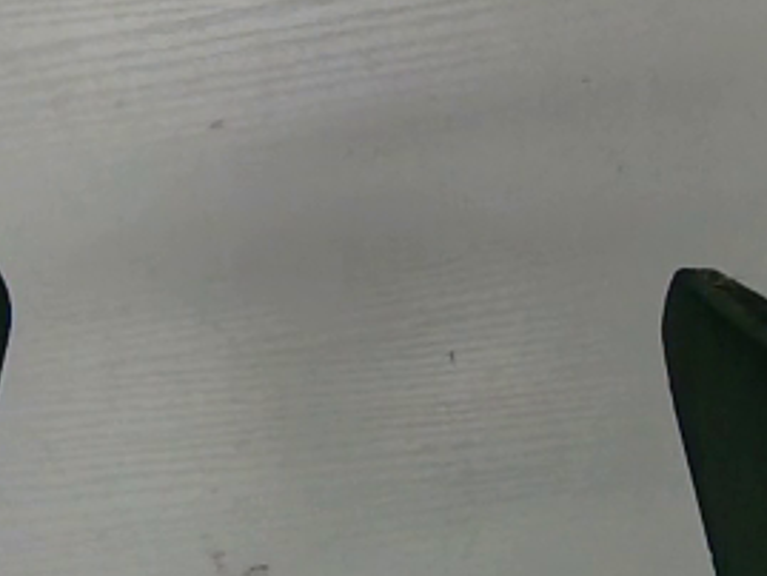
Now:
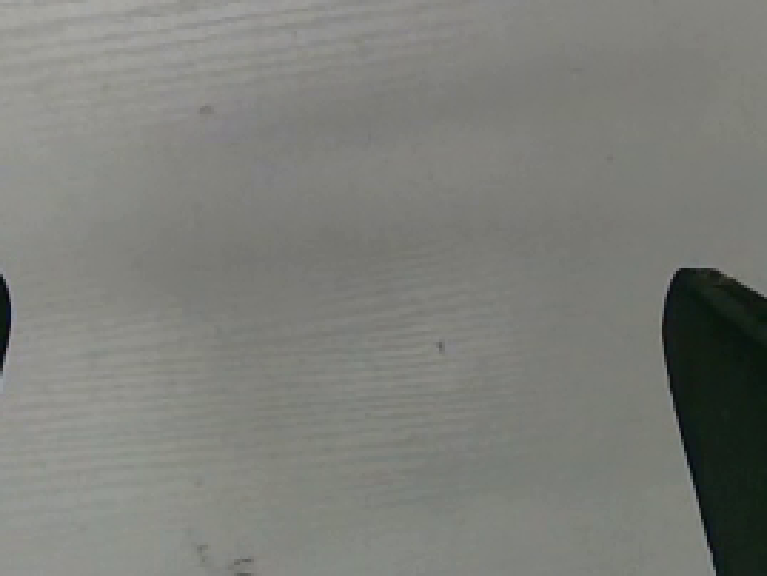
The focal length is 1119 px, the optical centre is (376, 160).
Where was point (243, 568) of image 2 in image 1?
[259, 575]
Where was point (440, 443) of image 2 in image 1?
[452, 452]
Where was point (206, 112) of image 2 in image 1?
[217, 126]
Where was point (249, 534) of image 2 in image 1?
[264, 542]
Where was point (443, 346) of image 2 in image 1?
[454, 356]
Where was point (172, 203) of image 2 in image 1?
[184, 216]
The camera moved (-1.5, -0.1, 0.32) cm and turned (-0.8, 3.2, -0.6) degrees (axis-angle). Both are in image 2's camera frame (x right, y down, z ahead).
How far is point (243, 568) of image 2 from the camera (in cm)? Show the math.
Match in image 1: (259, 575)
Lens distortion: small
Corrected for the turn = (259, 575) rotated by (0.8, -3.2, 0.6) degrees = (192, 559)
Shift in x = 192 - 243 = -51 px
Pixels from centre = 192 - 376 = -184 px
Depth = (focal length * move right - pixels from centre * move ahead) / shift = (1119 * (-1.5) - (-184) * 0.32) / (-51) = (-1678.5 - (-58.88)) / (-51) = -1619.62 / (-51) = 31.8 cm
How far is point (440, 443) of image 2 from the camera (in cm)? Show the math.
Match in image 1: (452, 452)
Lens distortion: small
Corrected for the turn = (452, 452) rotated by (0.8, -3.2, 0.6) degrees = (386, 435)
Shift in x = 386 - 440 = -54 px
Pixels from centre = 386 - 376 = 10 px
Depth = (focal length * move right - pixels from centre * move ahead) / shift = (1119 * (-1.5) - 10 * 0.32) / (-54) = (-1678.5 - 3.2) / (-54) = -1681.7 / (-54) = 31.1 cm
